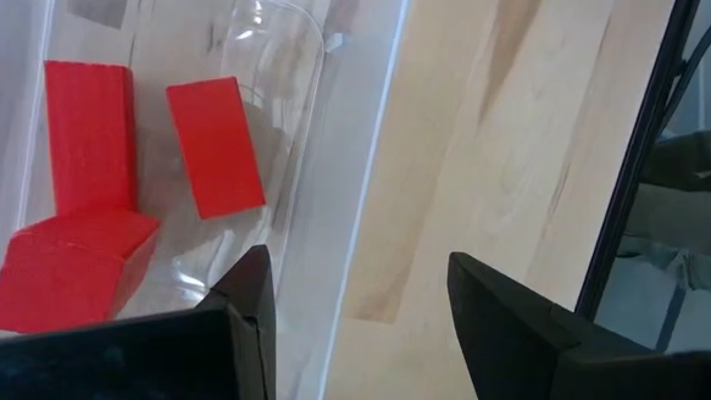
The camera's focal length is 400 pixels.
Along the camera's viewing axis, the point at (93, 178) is 166mm out.
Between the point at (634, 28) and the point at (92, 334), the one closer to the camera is the point at (92, 334).
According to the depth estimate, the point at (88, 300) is 126mm from the camera.
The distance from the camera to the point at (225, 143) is 178mm.
